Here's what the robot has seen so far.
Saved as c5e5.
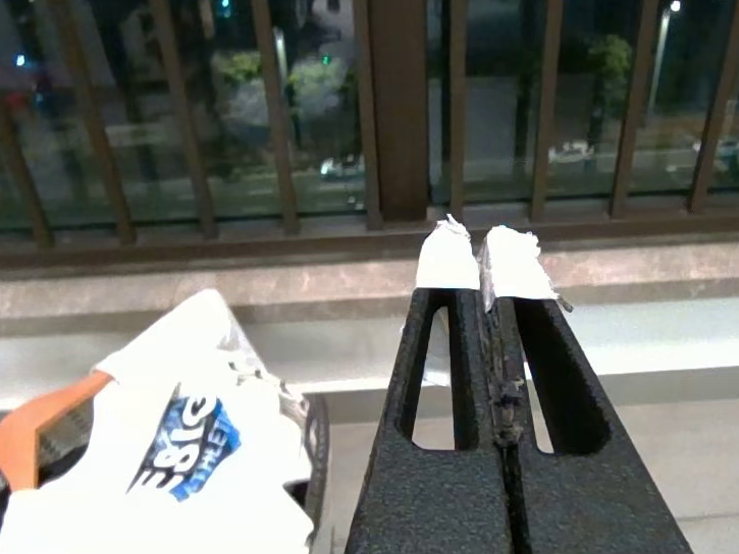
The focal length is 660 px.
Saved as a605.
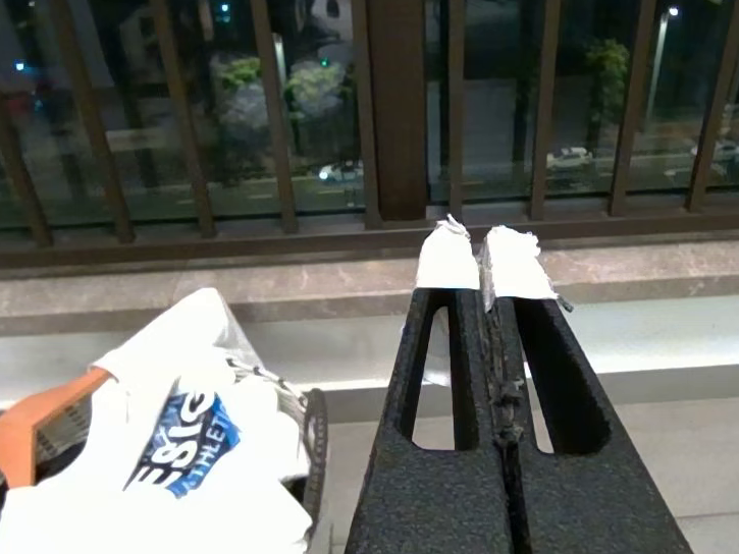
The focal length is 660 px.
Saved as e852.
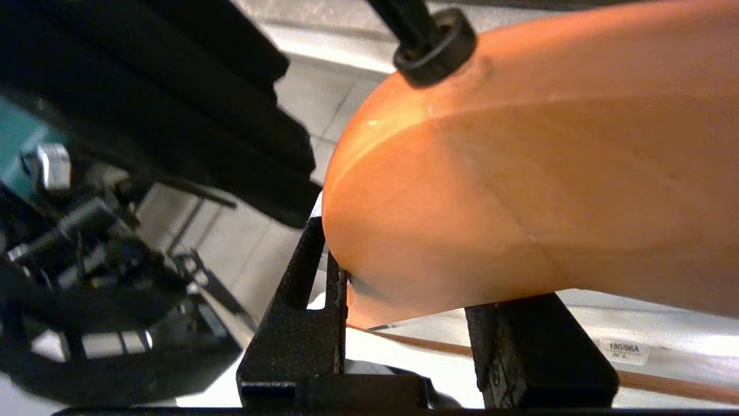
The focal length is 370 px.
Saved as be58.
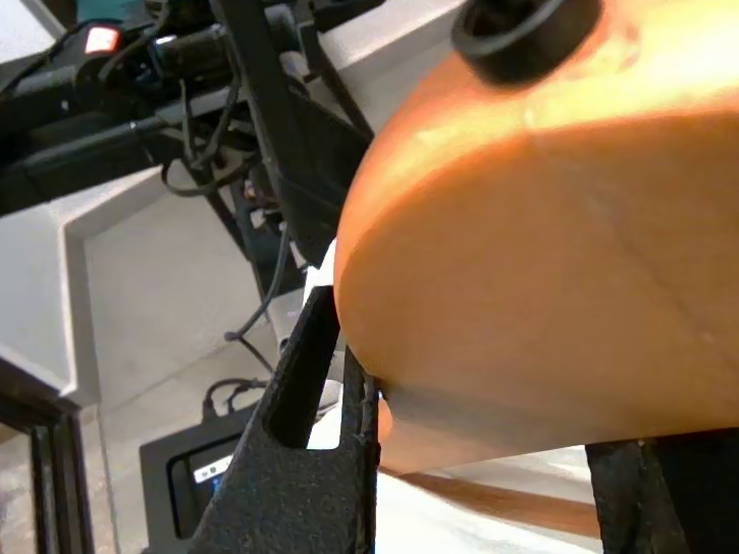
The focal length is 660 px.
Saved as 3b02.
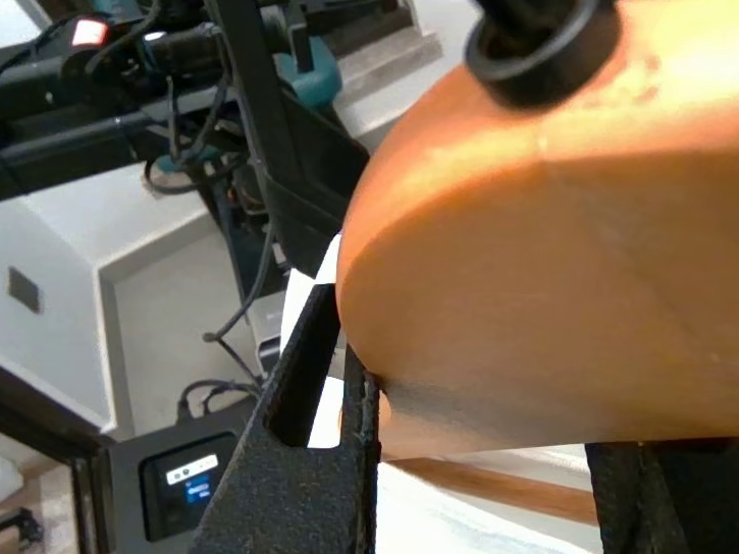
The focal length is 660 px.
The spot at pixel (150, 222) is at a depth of 73.6 in.
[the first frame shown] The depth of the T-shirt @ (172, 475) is 25.9 in.
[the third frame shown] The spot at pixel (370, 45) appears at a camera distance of 36.6 in.
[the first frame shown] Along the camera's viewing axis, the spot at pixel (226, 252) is 40.4 in out.
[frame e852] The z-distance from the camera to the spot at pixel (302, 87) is 57.0 in.
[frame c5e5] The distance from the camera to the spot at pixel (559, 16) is 33.2 in.
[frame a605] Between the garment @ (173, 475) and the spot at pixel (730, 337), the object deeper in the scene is the spot at pixel (730, 337).
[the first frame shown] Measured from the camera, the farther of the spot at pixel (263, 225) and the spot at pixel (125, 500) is the spot at pixel (263, 225).
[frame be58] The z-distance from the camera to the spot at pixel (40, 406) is 56.4 in.
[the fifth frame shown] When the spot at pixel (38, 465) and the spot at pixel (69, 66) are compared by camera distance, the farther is the spot at pixel (38, 465).
